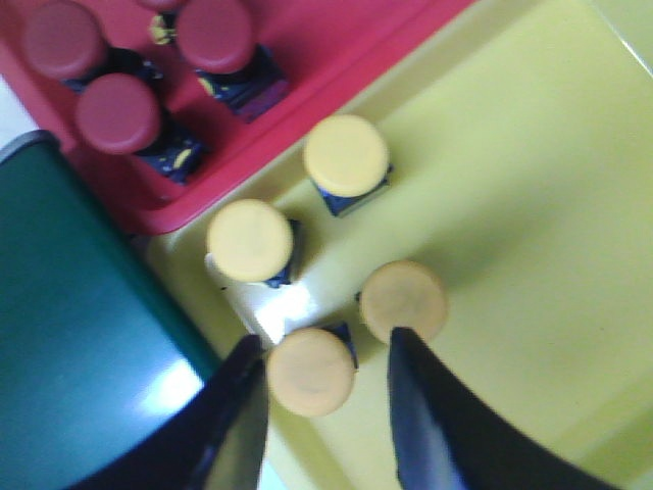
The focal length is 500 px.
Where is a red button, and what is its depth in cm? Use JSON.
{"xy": [118, 111], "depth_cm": 22.8}
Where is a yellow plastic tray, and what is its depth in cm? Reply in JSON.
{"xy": [515, 119], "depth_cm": 29.6}
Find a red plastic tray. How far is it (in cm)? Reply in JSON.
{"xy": [332, 46], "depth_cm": 30.6}
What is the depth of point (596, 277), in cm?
28.3
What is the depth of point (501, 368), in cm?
28.3
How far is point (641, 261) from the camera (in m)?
0.282
